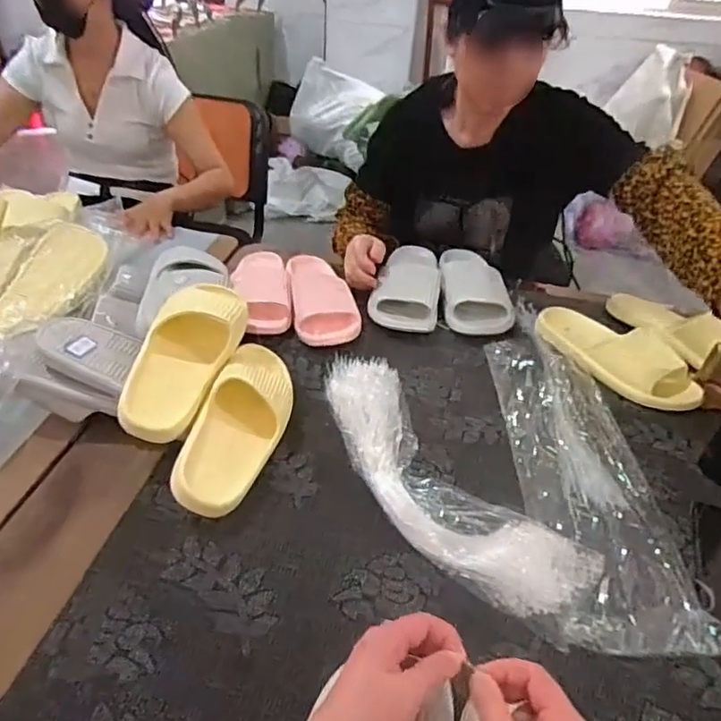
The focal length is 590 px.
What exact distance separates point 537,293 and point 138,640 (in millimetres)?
866

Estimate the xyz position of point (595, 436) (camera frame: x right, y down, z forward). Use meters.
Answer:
(0.303, 0.099, 0.756)

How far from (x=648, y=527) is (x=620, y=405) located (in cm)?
21.2

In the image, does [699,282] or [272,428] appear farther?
[699,282]

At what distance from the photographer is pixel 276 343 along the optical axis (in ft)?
2.91

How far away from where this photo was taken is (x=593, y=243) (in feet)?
8.71

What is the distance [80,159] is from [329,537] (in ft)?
3.86

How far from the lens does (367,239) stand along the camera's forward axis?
3.317ft

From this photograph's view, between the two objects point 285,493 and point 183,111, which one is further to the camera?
point 183,111

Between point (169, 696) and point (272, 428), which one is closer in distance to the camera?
point (169, 696)

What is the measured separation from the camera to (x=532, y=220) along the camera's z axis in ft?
3.75

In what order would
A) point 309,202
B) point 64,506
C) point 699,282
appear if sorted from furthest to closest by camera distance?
point 309,202
point 699,282
point 64,506

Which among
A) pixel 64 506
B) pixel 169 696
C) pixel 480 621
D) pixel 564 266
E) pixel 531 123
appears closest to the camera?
pixel 169 696

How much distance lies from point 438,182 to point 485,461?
642 mm

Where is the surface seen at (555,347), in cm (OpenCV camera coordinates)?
(30.0, -2.0, 90.1)

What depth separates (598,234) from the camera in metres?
2.68

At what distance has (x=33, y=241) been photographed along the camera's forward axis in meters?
0.89

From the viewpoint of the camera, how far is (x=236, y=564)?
58.2 centimetres

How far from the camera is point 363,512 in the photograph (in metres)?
0.65

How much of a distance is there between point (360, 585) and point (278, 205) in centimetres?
246.3

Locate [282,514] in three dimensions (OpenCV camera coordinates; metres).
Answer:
(-0.085, 0.168, 0.636)

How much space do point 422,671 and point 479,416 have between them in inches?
16.35

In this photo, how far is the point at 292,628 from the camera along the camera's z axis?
0.53 metres
